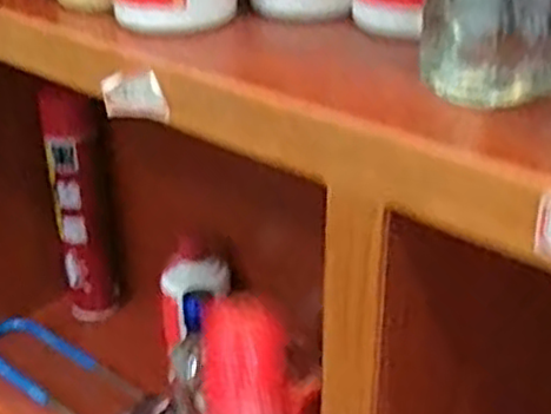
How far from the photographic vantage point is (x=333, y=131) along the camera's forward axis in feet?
1.265

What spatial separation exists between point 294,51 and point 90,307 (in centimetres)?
64.2

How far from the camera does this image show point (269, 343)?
10.14 inches

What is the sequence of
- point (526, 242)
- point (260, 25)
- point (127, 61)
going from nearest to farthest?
point (526, 242) → point (127, 61) → point (260, 25)

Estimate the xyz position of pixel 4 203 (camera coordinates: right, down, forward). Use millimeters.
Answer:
(-344, -5, 1035)

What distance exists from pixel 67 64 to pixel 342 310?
9.27 inches

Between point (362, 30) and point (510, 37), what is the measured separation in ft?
0.470

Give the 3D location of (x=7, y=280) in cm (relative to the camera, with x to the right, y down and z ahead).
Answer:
(-35.0, 9.5, 106.2)

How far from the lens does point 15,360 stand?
1000 millimetres

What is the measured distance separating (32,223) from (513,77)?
78.3 cm

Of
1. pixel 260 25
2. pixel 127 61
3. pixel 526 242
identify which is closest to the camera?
pixel 526 242

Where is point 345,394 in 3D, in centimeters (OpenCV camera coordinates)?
(3.8, 10.1, 44.6)

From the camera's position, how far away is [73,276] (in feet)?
3.406

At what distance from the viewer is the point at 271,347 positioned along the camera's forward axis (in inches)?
10.15

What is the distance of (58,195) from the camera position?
988mm

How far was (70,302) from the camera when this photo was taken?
1.085 m

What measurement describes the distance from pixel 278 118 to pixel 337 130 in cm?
3.4

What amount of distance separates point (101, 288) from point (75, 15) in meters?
0.569

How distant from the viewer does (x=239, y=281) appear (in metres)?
0.888

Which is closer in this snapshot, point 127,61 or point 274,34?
point 127,61

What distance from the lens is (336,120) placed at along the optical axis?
38.4cm
